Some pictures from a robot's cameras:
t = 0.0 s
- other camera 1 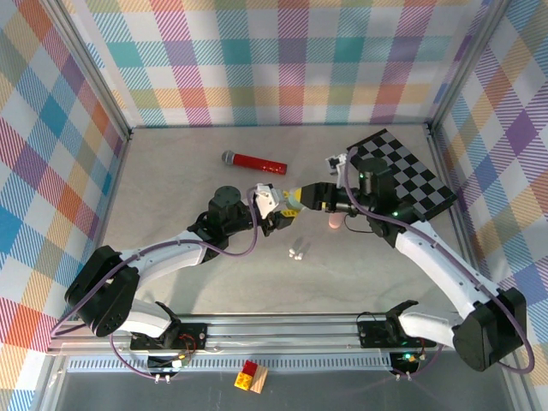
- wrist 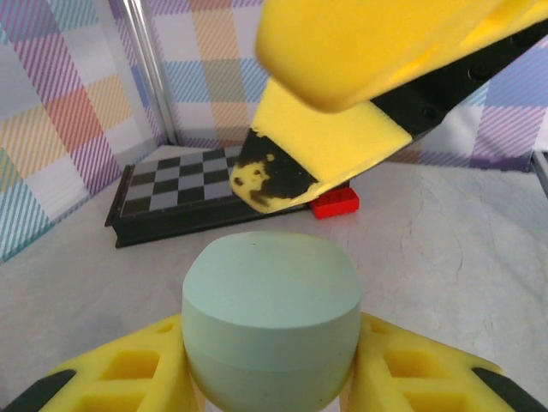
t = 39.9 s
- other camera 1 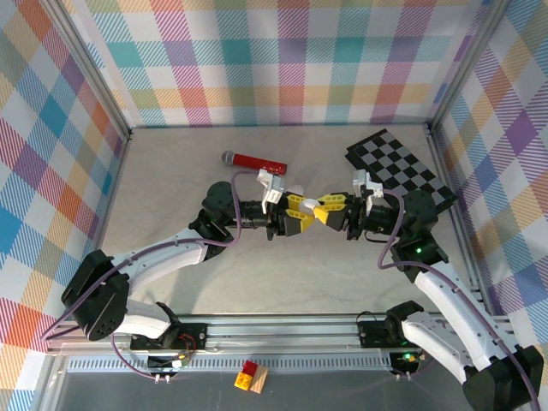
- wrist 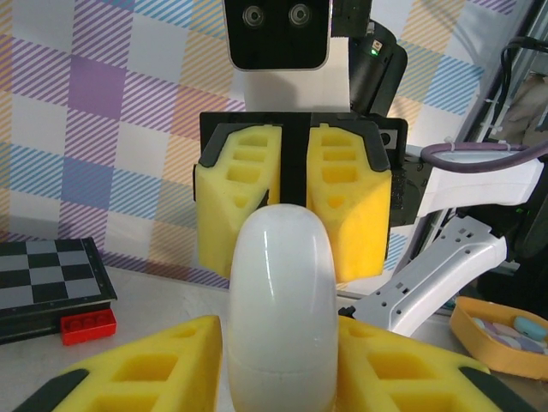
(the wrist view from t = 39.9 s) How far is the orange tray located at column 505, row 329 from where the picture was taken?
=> I'd say 72.1 centimetres.
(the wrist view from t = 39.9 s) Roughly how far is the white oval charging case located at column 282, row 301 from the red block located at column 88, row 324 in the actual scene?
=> Looks like 47.8 centimetres.
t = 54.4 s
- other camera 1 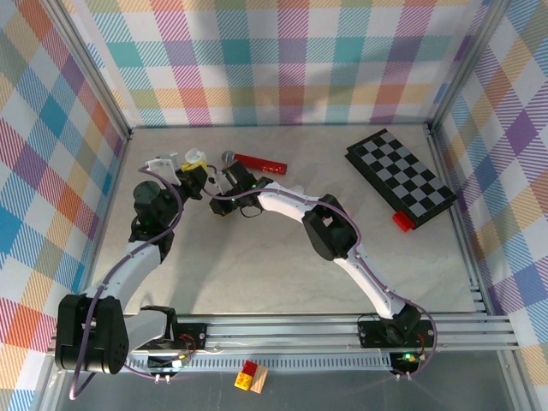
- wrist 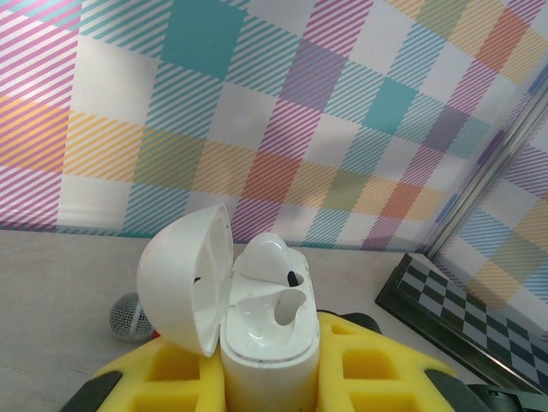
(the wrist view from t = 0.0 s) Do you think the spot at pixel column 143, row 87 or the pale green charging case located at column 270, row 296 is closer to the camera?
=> Going with the pale green charging case located at column 270, row 296.
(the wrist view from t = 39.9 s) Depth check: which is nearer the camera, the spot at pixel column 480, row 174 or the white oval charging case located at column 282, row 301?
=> It looks like the white oval charging case located at column 282, row 301 is nearer.
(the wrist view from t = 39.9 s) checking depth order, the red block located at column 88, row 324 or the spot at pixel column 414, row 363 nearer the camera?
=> Going with the spot at pixel column 414, row 363.
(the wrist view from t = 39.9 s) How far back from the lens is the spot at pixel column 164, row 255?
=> That's 69.0 centimetres.
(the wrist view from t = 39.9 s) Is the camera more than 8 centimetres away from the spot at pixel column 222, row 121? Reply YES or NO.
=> YES
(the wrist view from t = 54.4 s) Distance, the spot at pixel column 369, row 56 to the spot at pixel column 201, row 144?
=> roughly 29.7 centimetres
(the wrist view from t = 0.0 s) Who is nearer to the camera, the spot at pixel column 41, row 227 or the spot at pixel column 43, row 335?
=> The spot at pixel column 43, row 335, by the look of it.
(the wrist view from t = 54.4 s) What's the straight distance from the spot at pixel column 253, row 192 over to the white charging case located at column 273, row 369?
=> The distance is about 52.5 centimetres.
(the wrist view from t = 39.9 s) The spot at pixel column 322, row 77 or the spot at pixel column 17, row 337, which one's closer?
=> Closer: the spot at pixel column 322, row 77
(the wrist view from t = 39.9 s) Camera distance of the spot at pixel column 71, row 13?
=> The camera is 52.6 centimetres from the spot at pixel column 71, row 13.
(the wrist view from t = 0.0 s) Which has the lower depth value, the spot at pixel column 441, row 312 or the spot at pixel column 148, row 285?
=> The spot at pixel column 441, row 312 is closer to the camera.
